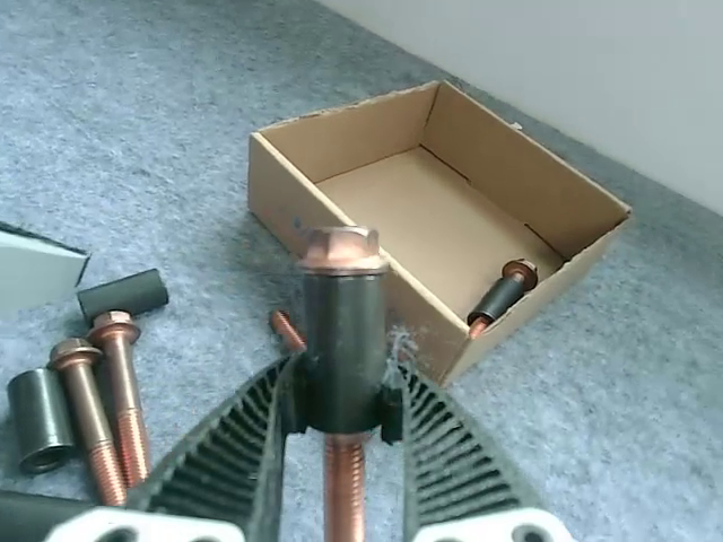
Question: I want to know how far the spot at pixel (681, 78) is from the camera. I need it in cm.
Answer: 37.4 cm

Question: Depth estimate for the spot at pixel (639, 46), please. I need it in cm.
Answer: 37.9 cm

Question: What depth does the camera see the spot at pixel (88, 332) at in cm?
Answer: 22.2 cm

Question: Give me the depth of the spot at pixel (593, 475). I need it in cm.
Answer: 22.5 cm

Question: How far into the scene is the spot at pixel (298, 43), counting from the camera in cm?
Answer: 45.5 cm

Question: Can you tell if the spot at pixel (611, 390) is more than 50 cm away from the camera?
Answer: No

